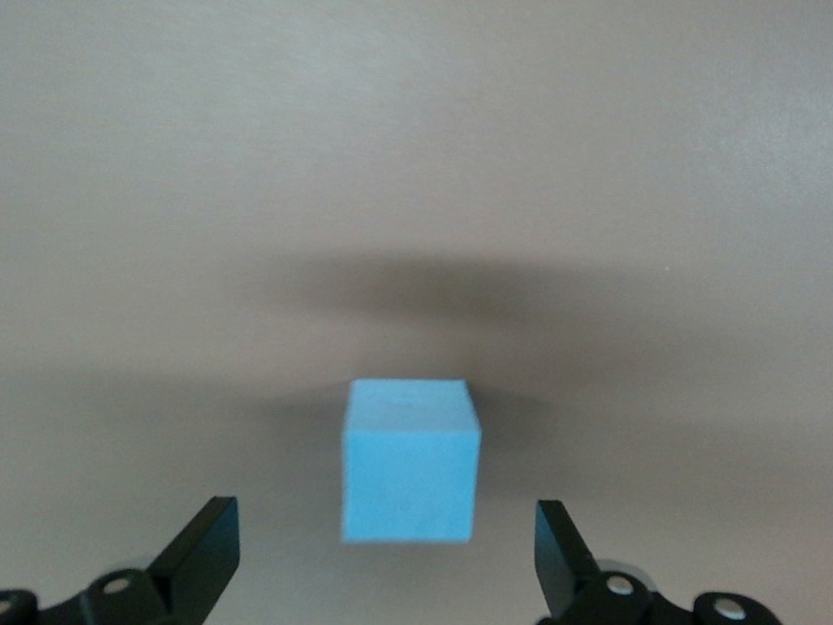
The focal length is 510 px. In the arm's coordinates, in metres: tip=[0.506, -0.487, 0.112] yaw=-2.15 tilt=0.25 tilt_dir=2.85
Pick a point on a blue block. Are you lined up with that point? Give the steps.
Blue block: pixel (411, 430)
Spot straight below the gripper: (387, 438)
Error right in the image ≈ 0.010 m
Error up in the image ≈ 0.003 m
Image right, in the arm's axes = (cos(yaw), sin(yaw)) = (cos(-2.15), sin(-2.15)) = (-0.547, -0.837)
Image up, in the arm's axes = (-sin(yaw), cos(yaw)) = (0.837, -0.547)
Move = error right · image right + error up · image up = 0.010 · (-0.547, -0.837) + 0.003 · (0.837, -0.547) = (-0.003, -0.010) m
Target = tip + move = (0.506, -0.487) + (-0.003, -0.010) = (0.503, -0.497) m
Length of the move = √((-0.003)² + (-0.010)²) = 0.010 m
Lined up (within 0.02 m)? 0.010 < 0.02, so yes
